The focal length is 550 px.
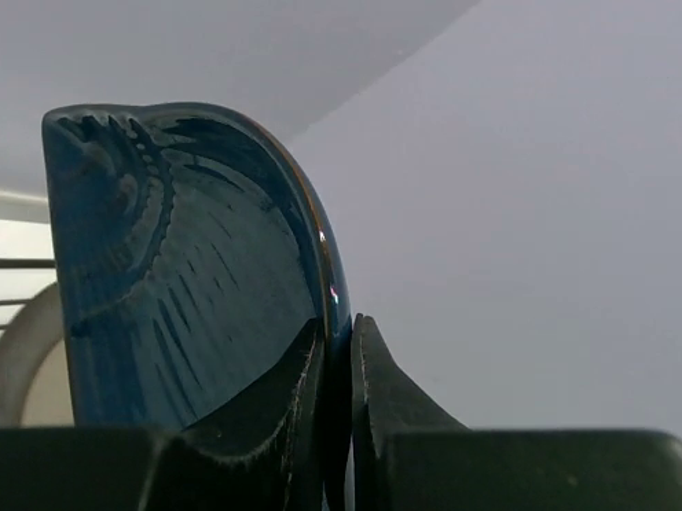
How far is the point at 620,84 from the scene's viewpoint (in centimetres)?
48.1

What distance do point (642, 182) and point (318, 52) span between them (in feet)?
1.05

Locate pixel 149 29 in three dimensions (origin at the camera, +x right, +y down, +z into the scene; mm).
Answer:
(-144, -170, 411)

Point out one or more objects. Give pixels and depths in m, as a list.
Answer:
- dark teal plate (182, 268): 0.182 m

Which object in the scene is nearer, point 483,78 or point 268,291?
point 268,291

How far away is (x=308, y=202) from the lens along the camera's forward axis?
14.9 centimetres

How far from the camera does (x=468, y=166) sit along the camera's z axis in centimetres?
54.6

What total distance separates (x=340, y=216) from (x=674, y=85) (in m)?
0.34

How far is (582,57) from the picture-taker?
19.59 inches

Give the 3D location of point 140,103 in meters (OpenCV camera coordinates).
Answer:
(-0.175, -0.133, 0.480)

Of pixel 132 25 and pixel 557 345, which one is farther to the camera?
pixel 557 345

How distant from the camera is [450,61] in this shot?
0.56 metres

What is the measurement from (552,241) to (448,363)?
158 millimetres

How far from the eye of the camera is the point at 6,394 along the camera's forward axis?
33.8 centimetres

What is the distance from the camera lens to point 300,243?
159 millimetres

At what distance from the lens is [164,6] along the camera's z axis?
398 millimetres

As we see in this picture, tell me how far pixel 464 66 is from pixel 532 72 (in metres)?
0.07

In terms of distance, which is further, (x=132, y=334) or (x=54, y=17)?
(x=54, y=17)
